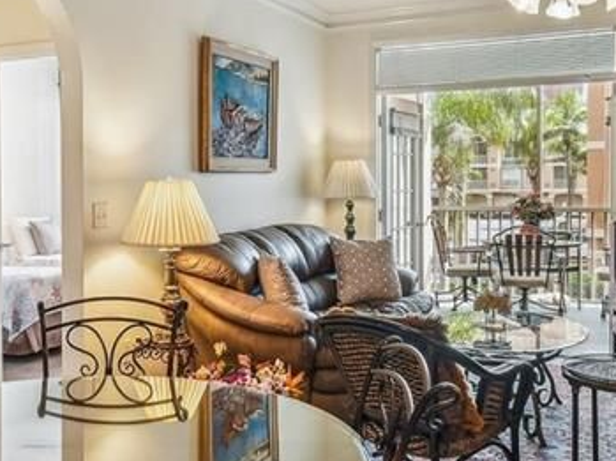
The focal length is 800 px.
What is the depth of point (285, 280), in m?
4.27
